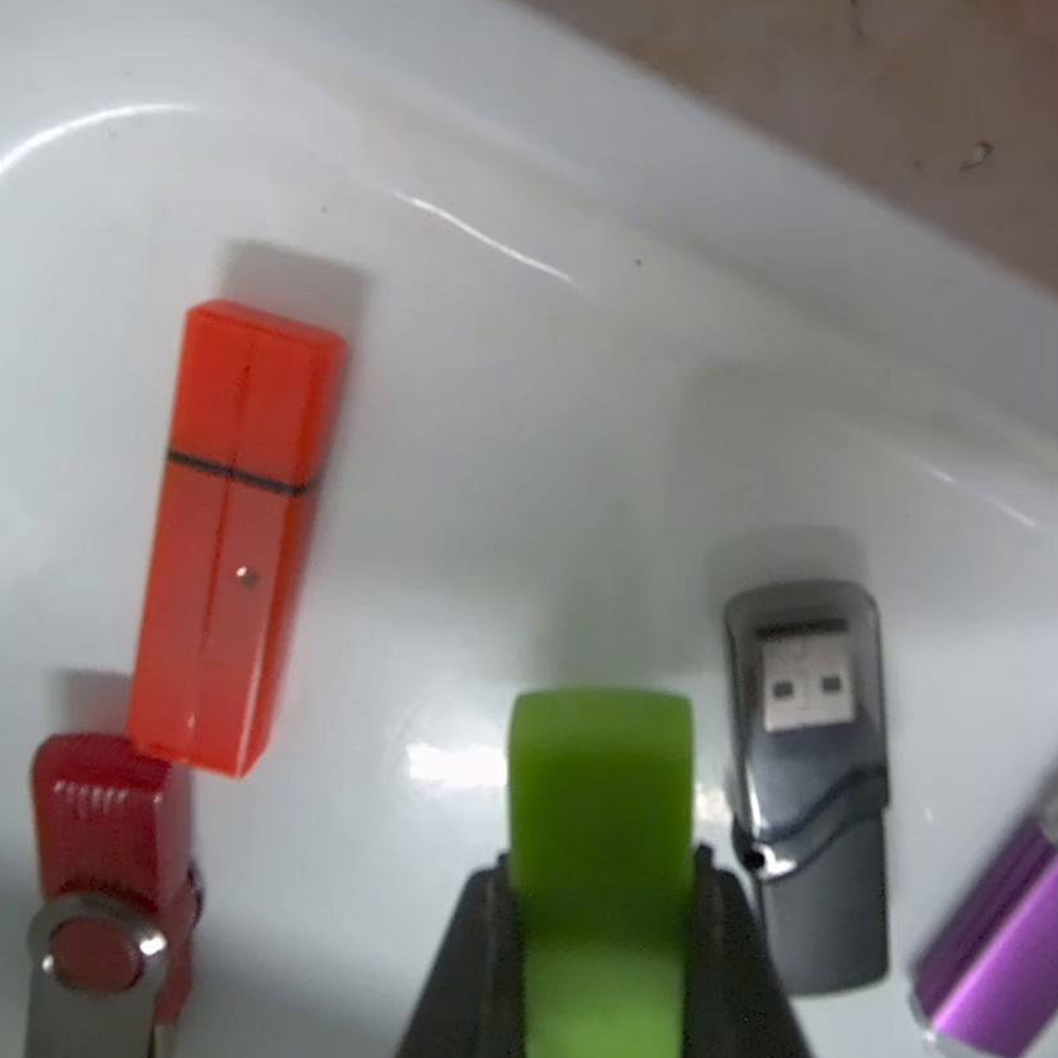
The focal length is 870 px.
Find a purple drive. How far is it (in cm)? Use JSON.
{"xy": [1052, 914], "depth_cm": 12.1}
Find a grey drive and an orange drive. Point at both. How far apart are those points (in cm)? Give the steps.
Grey drive: pixel (811, 797), depth ~ 11.5 cm
Orange drive: pixel (234, 537), depth ~ 10.5 cm
Offset in the image plane ~ 7.9 cm
Depth offset = 11.5 - 10.5 = 1.0 cm
Total distance = sqrt(offset in the image plane**2 + depth offset**2) = sqrt(7.9**2 + 1.0**2) = 8.0 cm
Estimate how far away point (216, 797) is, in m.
0.125
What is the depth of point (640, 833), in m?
0.082
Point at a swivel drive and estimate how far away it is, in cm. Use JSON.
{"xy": [103, 901], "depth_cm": 11.7}
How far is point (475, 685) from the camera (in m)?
0.121
